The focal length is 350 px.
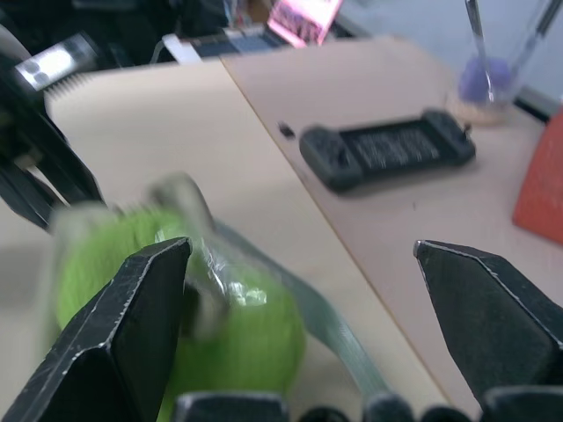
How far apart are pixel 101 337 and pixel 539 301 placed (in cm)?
7.8

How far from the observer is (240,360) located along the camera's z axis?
0.106 meters

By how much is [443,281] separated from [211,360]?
7.0cm

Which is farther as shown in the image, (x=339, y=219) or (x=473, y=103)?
(x=473, y=103)

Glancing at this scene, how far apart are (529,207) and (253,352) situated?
367 mm

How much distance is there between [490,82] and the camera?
477mm

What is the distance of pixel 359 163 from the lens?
387 mm

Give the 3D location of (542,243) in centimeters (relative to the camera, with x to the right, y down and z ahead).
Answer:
(27.4, 3.3, 35.5)

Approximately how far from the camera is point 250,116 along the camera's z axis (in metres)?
0.496

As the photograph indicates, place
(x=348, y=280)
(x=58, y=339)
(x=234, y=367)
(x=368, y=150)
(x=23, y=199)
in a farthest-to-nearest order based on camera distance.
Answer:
(x=368, y=150), (x=348, y=280), (x=23, y=199), (x=234, y=367), (x=58, y=339)

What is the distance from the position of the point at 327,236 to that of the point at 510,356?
0.925ft

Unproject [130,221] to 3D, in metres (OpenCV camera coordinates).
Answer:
(-0.055, 0.004, 0.130)

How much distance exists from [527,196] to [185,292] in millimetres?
390

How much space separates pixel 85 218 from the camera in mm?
139

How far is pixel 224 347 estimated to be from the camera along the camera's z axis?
0.350ft

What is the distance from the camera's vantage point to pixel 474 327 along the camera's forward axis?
76mm

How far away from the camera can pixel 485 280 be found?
0.237ft

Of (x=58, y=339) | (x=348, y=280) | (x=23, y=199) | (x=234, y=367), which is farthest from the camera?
(x=348, y=280)

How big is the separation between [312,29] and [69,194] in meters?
0.949

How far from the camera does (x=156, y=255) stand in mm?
78

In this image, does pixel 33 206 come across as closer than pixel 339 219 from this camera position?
Yes

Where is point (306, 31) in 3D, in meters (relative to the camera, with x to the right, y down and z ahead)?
(0.083, -0.508, 0.975)
